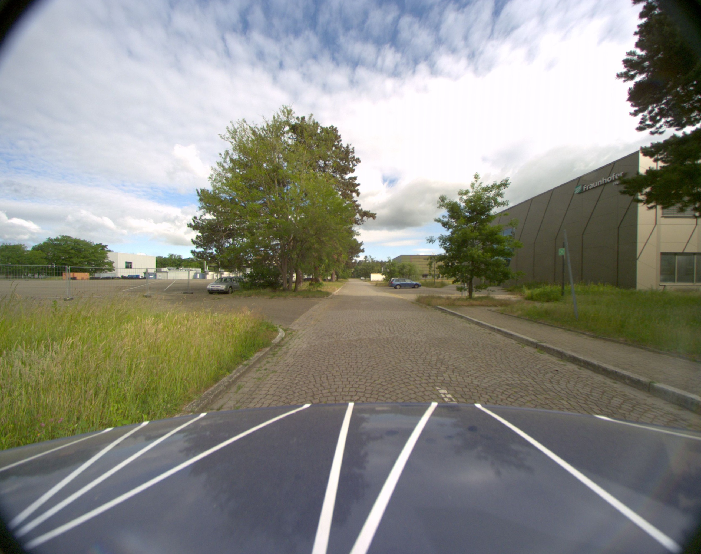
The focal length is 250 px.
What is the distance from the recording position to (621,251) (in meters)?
17.7

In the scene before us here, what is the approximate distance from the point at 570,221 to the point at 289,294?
992 inches

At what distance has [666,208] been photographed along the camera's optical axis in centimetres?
802

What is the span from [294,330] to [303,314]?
2.97m

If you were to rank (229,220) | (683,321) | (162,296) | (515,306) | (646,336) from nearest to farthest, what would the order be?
(646,336), (683,321), (515,306), (162,296), (229,220)

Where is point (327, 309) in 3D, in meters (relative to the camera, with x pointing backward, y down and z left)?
(-12.81, 1.55, 1.28)

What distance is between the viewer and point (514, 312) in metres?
9.91

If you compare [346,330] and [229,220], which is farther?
[229,220]

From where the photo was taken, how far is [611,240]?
18357 millimetres

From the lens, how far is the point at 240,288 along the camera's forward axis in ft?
64.9

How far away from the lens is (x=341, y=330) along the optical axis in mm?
7745

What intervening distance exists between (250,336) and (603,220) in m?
26.1

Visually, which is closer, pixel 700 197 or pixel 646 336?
pixel 646 336

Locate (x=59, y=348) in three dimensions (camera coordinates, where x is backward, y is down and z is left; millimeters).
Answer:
(-3352, 936, 3986)

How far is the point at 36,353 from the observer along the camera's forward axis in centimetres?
328

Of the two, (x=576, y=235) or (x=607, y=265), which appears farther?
(x=576, y=235)

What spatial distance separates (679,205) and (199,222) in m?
29.0

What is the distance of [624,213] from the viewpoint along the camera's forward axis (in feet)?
57.5

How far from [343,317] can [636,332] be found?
8.24 metres

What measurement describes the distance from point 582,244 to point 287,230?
24085mm

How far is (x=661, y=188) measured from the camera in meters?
7.55

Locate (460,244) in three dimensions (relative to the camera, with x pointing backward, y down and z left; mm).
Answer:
(-13468, -1909, -5943)

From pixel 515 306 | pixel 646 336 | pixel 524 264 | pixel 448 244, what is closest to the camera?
pixel 646 336
